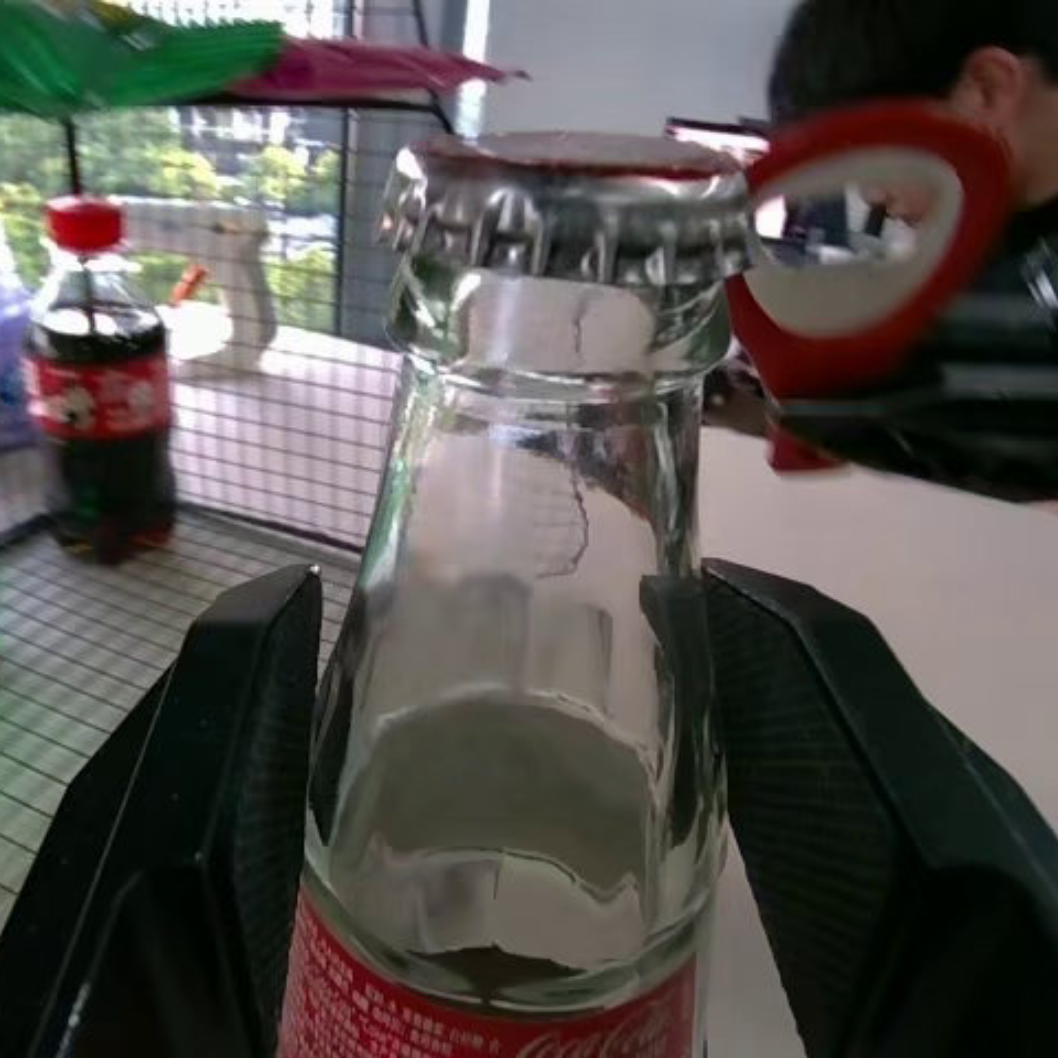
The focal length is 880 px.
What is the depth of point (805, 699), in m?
0.071
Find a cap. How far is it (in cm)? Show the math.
Location: (620, 210)
Edges: (386, 196), (749, 218)
Span in pixels = √((749 − 386)² + (218 − 196)²) = 364 px
Physical span ≈ 3.3 cm
Distance = focal length × physical span / span in pixels = 880 × 3.3 / 364 = 8.0 cm
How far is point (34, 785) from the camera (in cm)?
28.1
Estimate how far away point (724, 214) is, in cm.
7.6
